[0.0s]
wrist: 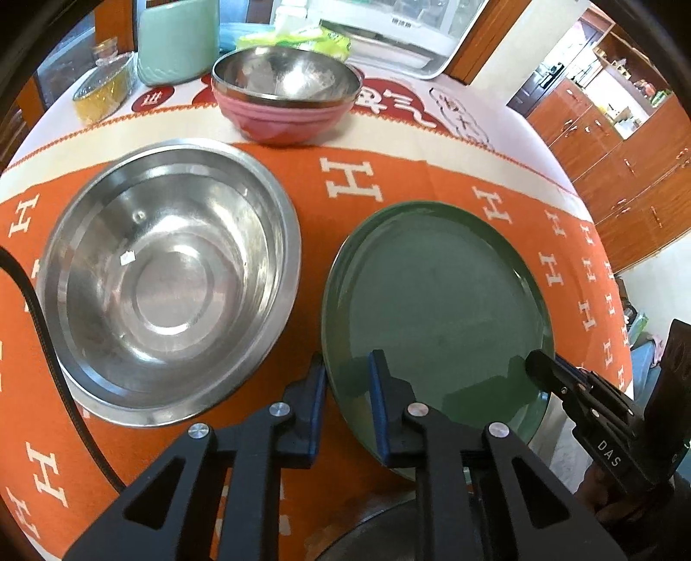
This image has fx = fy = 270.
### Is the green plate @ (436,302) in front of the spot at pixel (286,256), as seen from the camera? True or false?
False.

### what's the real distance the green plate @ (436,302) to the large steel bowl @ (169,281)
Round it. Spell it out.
Seventeen centimetres.

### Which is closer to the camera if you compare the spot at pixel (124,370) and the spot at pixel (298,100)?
The spot at pixel (124,370).

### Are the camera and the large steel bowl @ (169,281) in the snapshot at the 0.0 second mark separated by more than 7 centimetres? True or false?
True.

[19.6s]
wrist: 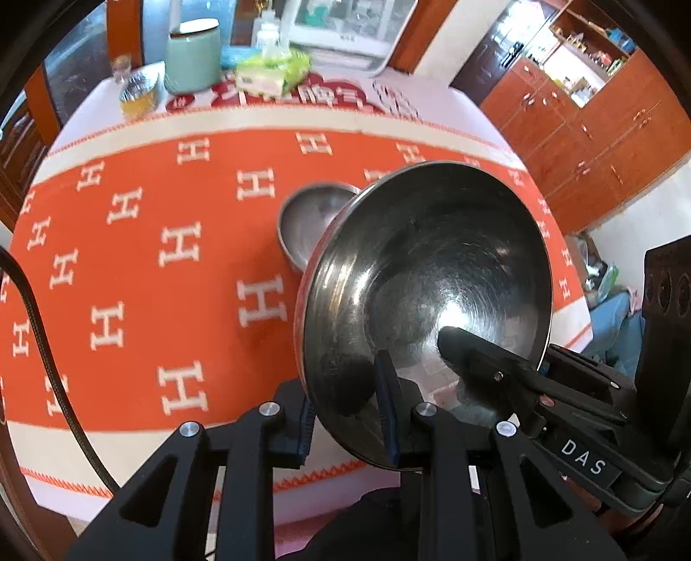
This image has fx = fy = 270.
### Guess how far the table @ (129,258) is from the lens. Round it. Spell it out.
Twenty-two centimetres.

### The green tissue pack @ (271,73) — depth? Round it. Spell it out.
Thirty-two centimetres.

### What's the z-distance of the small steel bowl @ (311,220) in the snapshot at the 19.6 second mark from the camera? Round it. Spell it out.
Twenty-four centimetres.

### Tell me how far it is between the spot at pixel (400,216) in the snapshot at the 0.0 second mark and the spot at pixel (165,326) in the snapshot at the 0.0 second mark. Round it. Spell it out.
Sixteen centimetres.

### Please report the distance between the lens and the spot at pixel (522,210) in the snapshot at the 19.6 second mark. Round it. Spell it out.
Ten centimetres.

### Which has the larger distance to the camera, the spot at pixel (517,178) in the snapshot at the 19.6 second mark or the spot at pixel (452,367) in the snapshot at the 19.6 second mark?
The spot at pixel (517,178) in the snapshot at the 19.6 second mark.

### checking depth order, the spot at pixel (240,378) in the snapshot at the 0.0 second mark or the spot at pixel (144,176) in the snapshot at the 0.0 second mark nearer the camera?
The spot at pixel (240,378) in the snapshot at the 0.0 second mark.

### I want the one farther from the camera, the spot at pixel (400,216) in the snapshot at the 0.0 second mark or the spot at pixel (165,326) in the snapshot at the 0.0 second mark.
The spot at pixel (400,216) in the snapshot at the 0.0 second mark.

